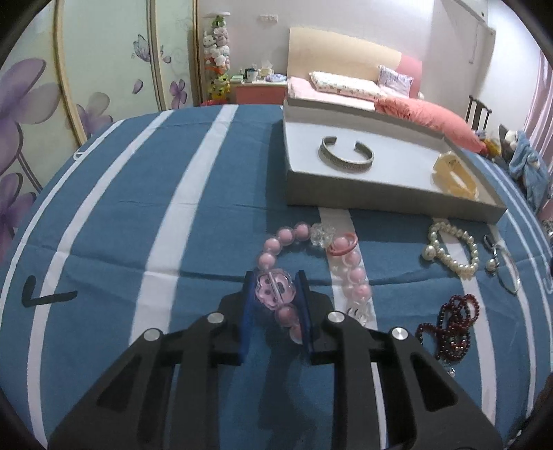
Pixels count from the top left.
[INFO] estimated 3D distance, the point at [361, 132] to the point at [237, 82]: 1.681 m
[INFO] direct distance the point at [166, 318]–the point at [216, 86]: 2.029 m
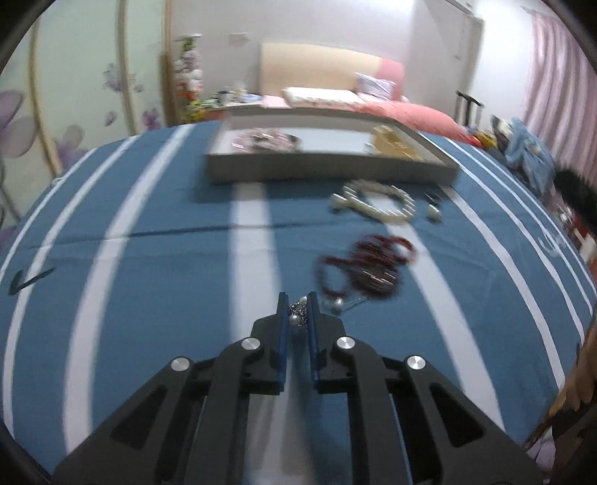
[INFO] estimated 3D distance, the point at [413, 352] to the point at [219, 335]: 0.115 m
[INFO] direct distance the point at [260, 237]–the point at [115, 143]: 0.461 m
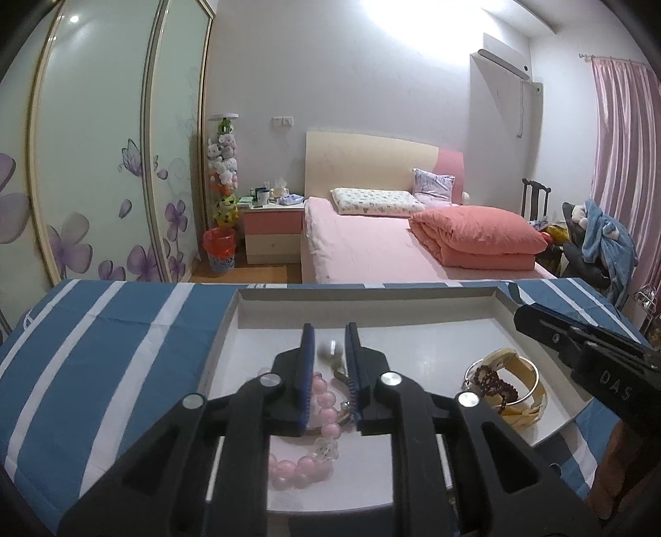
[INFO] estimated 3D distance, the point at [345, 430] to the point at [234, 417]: 0.126 m
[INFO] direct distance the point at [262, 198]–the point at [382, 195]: 0.899 m
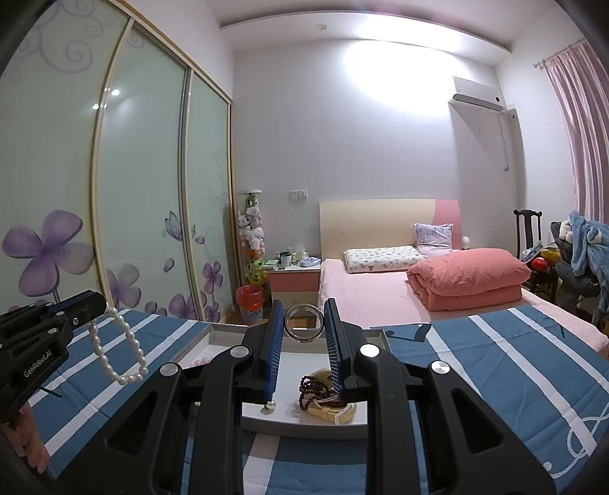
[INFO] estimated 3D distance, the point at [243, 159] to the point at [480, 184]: 2.569 m
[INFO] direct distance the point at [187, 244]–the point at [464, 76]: 3.469 m
